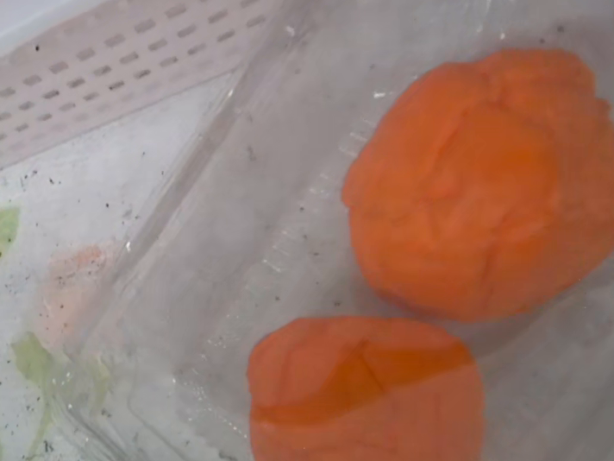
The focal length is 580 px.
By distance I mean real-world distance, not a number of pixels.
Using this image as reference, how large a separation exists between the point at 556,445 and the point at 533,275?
61 millimetres

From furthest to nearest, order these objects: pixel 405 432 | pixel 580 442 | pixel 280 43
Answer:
pixel 280 43
pixel 580 442
pixel 405 432

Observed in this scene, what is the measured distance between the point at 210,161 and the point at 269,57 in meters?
0.044

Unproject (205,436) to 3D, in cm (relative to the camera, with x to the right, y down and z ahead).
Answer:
(-3.5, 6.9, 20.6)

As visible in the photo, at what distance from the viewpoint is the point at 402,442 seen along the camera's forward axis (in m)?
0.163

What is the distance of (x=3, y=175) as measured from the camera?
0.256m

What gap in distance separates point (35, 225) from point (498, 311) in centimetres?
18.1

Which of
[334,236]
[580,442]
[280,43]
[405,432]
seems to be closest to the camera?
[405,432]

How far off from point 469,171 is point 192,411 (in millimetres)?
113

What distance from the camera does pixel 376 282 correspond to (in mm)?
183

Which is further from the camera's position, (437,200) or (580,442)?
(580,442)

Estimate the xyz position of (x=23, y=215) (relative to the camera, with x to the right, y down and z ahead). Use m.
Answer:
(-0.126, -0.010, 0.247)

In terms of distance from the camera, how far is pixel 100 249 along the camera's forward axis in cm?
23.6

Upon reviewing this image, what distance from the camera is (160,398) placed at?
0.212 metres

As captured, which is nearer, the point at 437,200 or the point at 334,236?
the point at 437,200

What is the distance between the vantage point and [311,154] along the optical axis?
0.237 m

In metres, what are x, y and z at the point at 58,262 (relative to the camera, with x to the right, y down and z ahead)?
(-0.105, 0.011, 0.236)

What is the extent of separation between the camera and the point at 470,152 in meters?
0.168

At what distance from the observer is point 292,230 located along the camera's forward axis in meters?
0.228

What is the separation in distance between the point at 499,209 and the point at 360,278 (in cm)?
6.5

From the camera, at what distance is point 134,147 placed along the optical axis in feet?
0.818

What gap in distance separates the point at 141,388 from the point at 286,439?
7.6 cm
